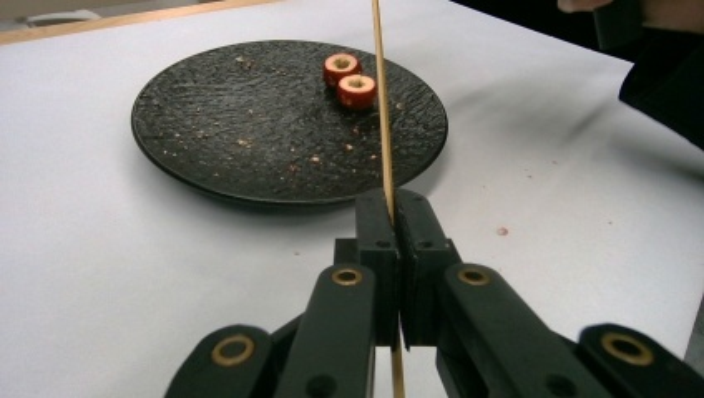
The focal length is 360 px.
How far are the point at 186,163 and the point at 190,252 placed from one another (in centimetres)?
5.0

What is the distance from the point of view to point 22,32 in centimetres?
37.1

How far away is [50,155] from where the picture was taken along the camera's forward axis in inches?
8.72

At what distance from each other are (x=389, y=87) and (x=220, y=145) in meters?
0.143

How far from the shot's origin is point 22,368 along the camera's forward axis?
135mm

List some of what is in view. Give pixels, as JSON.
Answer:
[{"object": "thin wooden skewer", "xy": [382, 108]}]

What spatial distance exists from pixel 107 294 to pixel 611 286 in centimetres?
24.8

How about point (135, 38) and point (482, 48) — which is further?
point (482, 48)

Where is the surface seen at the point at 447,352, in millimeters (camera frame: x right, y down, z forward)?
(19, 31, 73)

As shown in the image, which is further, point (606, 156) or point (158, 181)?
point (606, 156)

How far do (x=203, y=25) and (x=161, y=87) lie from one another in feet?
0.586

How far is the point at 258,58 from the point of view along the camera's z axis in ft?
0.997

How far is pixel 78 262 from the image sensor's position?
6.68 inches

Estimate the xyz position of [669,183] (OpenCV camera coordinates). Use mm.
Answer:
(230, -12, 259)

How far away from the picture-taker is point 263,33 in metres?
0.385

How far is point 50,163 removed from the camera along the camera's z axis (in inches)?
8.50

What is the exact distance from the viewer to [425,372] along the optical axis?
0.148 m

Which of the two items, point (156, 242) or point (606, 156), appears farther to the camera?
point (606, 156)
